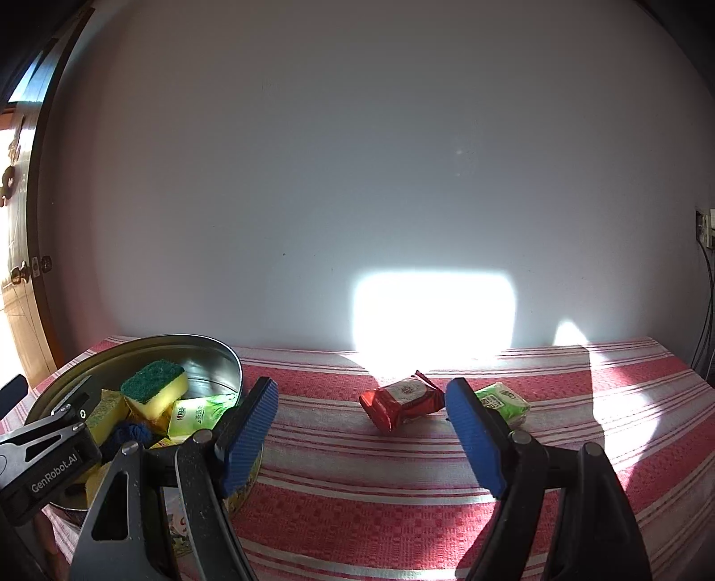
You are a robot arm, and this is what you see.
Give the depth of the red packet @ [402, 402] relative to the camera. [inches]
9.0
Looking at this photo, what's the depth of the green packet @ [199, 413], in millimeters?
195
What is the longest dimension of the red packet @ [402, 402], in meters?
0.069
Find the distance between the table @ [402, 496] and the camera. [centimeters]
17.6
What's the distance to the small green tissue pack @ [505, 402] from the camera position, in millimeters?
217
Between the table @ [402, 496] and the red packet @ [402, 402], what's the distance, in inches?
3.3
